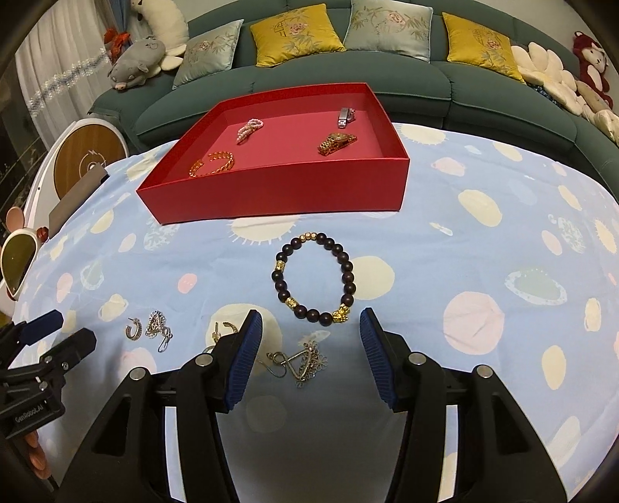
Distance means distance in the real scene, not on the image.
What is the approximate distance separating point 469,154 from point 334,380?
0.926 ft

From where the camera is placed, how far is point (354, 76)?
62.7 cm

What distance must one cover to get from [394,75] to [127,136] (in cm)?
129.1

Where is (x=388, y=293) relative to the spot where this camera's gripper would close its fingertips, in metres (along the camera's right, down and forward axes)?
(0.049, -0.009, 0.015)

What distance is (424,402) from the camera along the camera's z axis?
0.053 m

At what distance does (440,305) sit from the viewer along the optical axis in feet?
0.436

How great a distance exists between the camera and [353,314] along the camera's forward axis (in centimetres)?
14.0

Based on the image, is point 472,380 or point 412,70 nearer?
point 472,380

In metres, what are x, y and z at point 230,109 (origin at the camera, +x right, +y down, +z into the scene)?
(-0.132, -0.236, 0.330)

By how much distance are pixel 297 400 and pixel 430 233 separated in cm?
14.9

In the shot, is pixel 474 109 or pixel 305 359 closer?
pixel 305 359

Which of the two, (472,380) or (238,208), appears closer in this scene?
(472,380)

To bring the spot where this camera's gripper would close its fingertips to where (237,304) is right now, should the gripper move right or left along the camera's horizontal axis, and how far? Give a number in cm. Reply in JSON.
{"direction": "left", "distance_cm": 5.1}

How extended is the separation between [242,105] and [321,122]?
0.451ft

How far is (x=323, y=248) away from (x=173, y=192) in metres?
0.140

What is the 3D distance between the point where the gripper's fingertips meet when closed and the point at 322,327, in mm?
14

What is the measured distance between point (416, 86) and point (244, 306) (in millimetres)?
824

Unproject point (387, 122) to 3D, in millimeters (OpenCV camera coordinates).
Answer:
(74, -123, 195)

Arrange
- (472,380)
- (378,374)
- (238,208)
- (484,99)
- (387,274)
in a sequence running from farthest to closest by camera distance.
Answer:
(484,99)
(238,208)
(387,274)
(378,374)
(472,380)

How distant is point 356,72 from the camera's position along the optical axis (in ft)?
2.059

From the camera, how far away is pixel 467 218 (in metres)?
0.170

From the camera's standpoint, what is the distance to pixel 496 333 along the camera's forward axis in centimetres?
11.2

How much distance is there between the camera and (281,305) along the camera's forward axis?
5.92 inches

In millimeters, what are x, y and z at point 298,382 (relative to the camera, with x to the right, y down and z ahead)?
(-6, 74, 119)

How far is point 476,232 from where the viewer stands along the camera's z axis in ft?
0.527

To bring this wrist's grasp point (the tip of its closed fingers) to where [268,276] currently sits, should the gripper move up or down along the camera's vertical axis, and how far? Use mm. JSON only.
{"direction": "up", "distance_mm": 19}

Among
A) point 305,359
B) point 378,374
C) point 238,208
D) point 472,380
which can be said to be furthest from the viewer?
point 238,208
